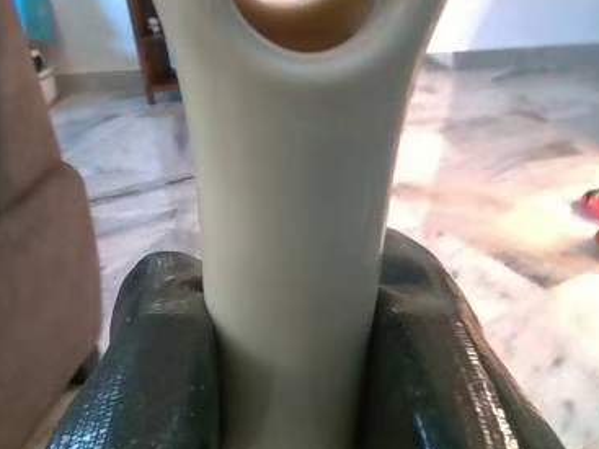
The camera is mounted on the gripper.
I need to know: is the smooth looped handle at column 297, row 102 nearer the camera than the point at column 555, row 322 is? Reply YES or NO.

YES

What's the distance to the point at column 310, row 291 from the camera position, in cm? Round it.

7 centimetres

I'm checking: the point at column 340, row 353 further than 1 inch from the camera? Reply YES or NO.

YES

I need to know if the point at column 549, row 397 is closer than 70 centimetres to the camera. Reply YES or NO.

NO

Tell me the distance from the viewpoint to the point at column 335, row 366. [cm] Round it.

8 centimetres

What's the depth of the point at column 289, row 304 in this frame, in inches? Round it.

3 inches

